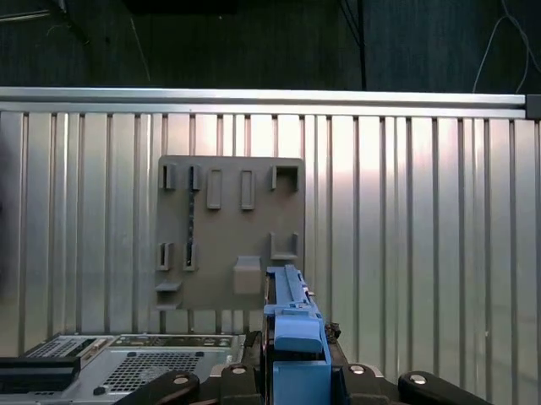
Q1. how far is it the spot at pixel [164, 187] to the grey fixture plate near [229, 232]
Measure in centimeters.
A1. 10.7

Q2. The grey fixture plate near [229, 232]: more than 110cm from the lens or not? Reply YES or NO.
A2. NO

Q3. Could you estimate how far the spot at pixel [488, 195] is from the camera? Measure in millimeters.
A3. 496

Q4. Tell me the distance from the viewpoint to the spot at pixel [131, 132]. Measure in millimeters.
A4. 476

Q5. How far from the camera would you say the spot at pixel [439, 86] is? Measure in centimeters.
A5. 134.2

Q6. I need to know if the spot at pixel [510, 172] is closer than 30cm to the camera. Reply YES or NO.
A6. NO

